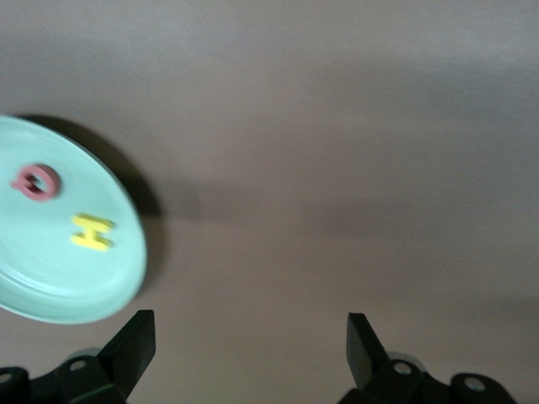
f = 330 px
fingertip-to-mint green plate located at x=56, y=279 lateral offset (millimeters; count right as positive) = -203
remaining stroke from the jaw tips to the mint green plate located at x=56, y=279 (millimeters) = 154
